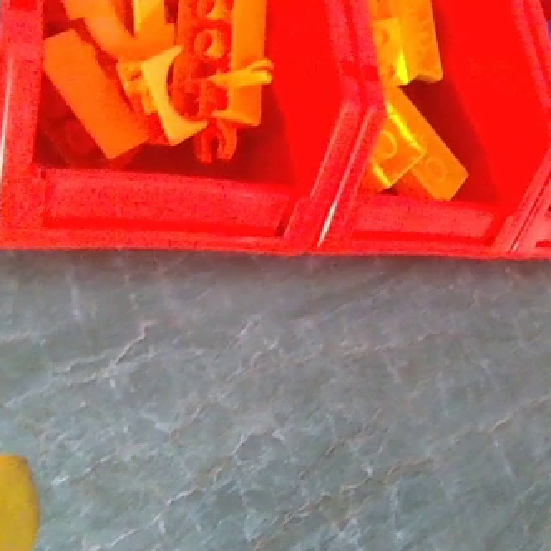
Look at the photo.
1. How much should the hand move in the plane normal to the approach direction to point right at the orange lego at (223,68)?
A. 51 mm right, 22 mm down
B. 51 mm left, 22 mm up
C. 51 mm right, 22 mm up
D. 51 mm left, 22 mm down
B
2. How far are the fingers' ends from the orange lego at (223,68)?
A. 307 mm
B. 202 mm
B
